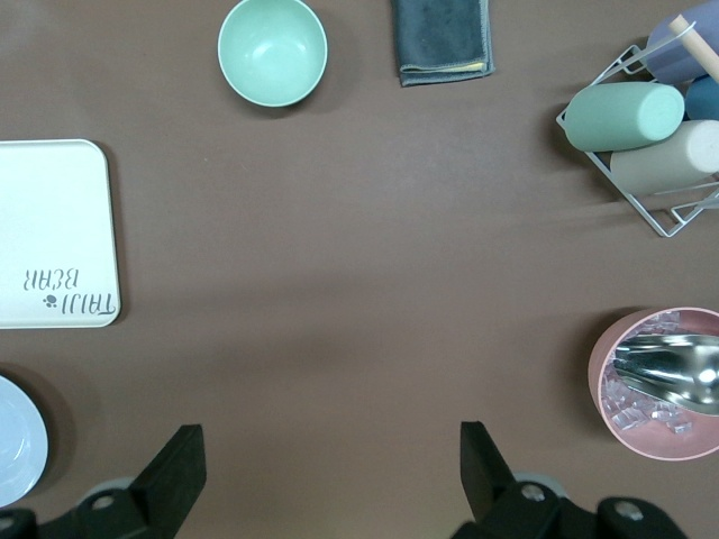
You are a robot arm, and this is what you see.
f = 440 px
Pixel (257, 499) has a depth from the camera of 0.660 meters.
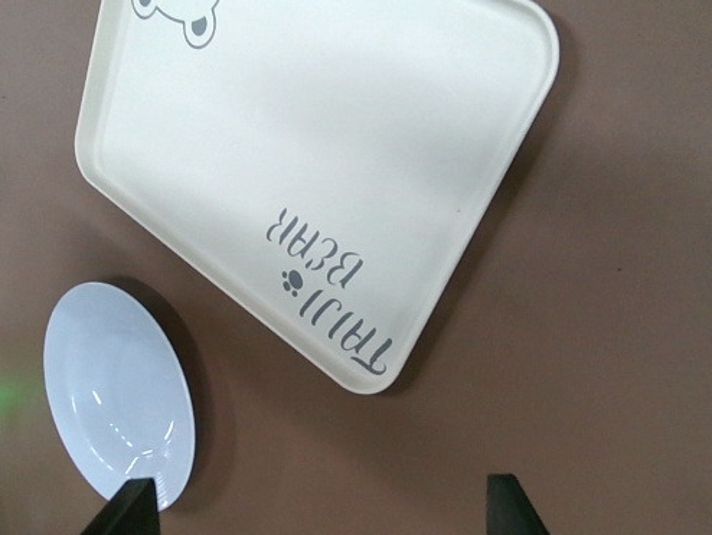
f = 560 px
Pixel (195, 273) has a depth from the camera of 0.475 meters.
